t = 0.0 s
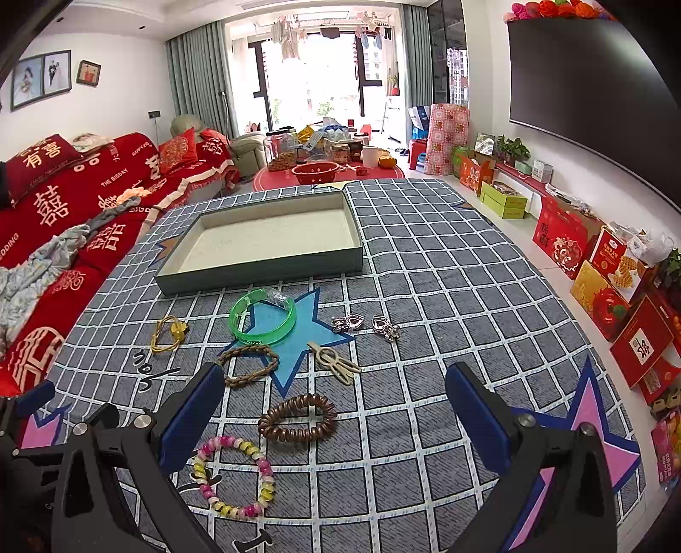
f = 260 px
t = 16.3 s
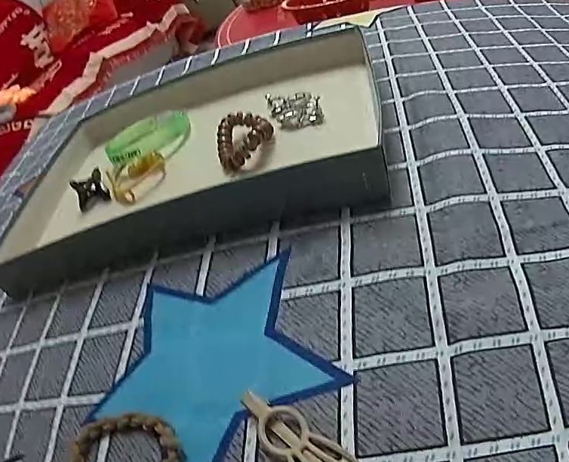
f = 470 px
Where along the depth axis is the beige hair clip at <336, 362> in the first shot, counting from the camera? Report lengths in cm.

About 23 centimeters.

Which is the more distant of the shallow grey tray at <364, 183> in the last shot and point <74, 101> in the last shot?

Point <74, 101> in the last shot.

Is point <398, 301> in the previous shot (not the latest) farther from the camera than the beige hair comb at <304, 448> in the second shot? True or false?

True.

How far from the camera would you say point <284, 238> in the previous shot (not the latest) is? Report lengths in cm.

About 41 centimeters.

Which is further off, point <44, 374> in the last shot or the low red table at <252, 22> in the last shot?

The low red table at <252, 22> in the last shot.

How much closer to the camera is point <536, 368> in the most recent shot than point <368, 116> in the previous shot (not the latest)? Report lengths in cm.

390 centimeters.

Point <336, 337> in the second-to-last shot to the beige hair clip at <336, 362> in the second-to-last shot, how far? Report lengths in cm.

About 3 centimeters.

